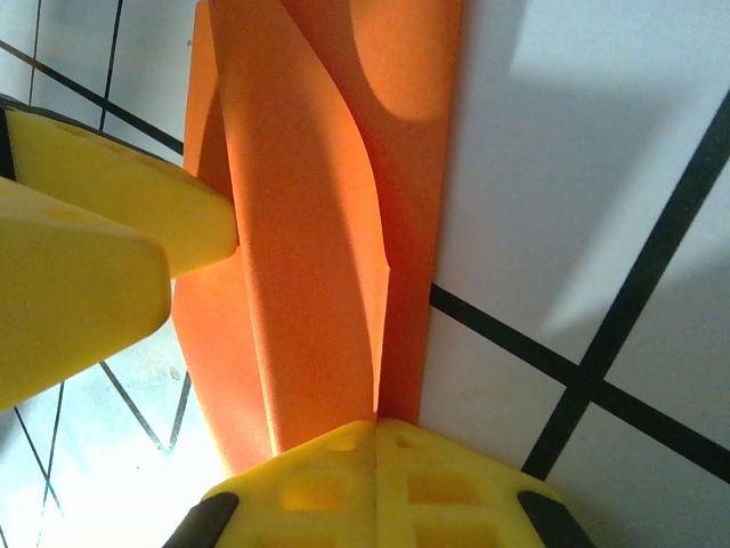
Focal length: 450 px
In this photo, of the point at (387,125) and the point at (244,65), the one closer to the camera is the point at (387,125).
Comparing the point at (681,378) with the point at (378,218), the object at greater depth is the point at (378,218).
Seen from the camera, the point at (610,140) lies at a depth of 6.7 cm.
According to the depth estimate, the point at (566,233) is 7.1 cm from the camera.
